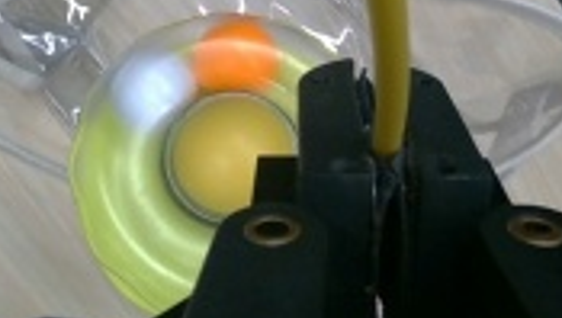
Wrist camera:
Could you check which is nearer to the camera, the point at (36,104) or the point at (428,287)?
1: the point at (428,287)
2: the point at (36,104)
1
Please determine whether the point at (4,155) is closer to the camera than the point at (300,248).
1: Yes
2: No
2
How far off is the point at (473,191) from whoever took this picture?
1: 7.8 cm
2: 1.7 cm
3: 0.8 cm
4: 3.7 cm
1
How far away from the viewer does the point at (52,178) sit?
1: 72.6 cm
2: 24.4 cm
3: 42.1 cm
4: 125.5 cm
3
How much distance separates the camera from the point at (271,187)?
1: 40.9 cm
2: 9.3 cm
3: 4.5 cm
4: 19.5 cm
2
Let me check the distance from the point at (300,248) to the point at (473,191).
2.1 cm
